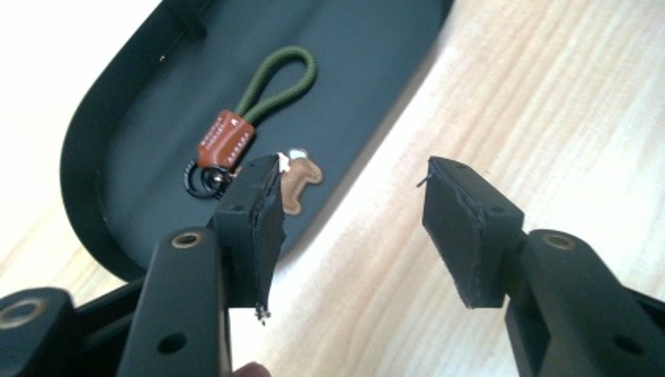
- What's the depth of the black oval tray at (101, 157) in this frame?
- The black oval tray at (101, 157) has a depth from the camera of 22.3 cm.
- So is the small brown bear-shaped charm at (303, 183) further from the camera than 12 cm, would you say? Answer yes or no.
- Yes
- Measure how far the small brown bear-shaped charm at (303, 183) and the table at (565, 101) are from each other.
- The estimated distance from the table at (565, 101) to the small brown bear-shaped charm at (303, 183) is 18.1 cm.
- How far does the camera sit from pixel (476, 220)?
- The distance between the lens and pixel (476, 220) is 8.0 cm.
- For this image, is the keychain at (247, 118) less than 35 cm away from the camera? Answer yes or no.
- Yes
- What distance is the table at (565, 101) from the camera at?
- Relative to the camera, the table at (565, 101) sits at a depth of 22.2 cm.
- Could you tell me how far apart the black oval tray at (101, 157) and the keychain at (247, 118) really are?
- As the crow flies, the black oval tray at (101, 157) to the keychain at (247, 118) is 10.0 cm.
